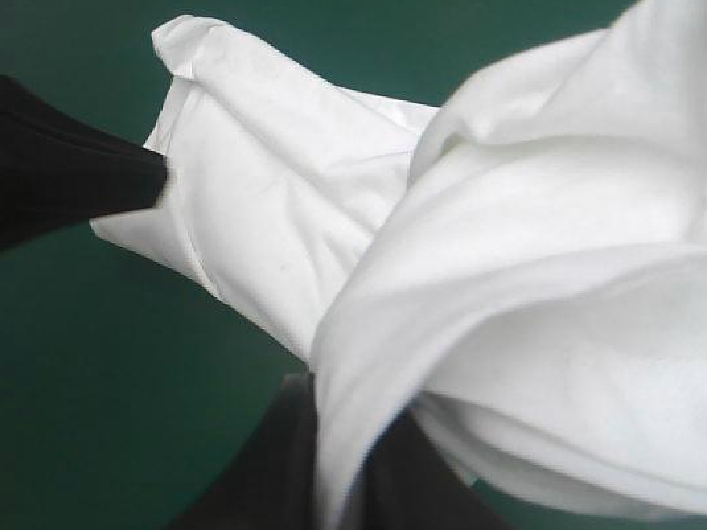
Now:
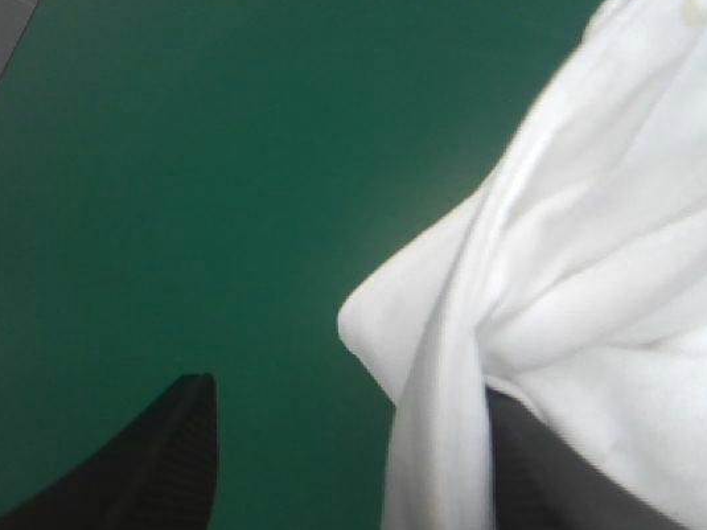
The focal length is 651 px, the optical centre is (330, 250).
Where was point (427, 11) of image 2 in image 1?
[113, 89]
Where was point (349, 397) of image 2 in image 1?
[119, 270]
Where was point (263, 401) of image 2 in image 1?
[82, 297]
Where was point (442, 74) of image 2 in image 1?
[125, 114]
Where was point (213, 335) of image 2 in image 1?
[51, 283]
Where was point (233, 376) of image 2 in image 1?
[65, 296]
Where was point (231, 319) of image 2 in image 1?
[58, 269]
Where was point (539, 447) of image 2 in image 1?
on the gripper
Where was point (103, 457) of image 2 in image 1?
on the gripper
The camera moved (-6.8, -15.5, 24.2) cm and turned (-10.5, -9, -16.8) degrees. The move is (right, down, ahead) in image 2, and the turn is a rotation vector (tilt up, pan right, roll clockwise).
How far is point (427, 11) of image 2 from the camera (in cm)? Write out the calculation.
Match in image 1: (113, 89)
Lens distortion: small
Corrected for the turn = (113, 89) rotated by (10.5, 9, 16.8) degrees = (284, -80)
Shift in x = 284 - 427 = -143 px
Pixels from centre = 284 - 330 = -46 px
Depth = (focal length × move right - pixels from centre × move ahead) / shift = (651 × (-6.8) - (-46) × 24.2) / (-143) = (-4426.8 - (-1113.2)) / (-143) = -3313.6 / (-143) = 23.2 cm
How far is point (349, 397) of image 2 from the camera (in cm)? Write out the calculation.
Match in image 1: (119, 270)
Lens distortion: small
Corrected for the turn = (119, 270) rotated by (10.5, 9, 16.8) degrees = (244, 106)
Shift in y = 106 - 397 = -291 px
Pixels from centre = 106 - 250 = -144 px
Depth = (focal length × move down - pixels from centre × move ahead) / shift = (651 × (-15.5) - (-144) × 24.2) / (-291) = (-10090.5 - (-3484.8)) / (-291) = -6605.7 / (-291) = 22.7 cm
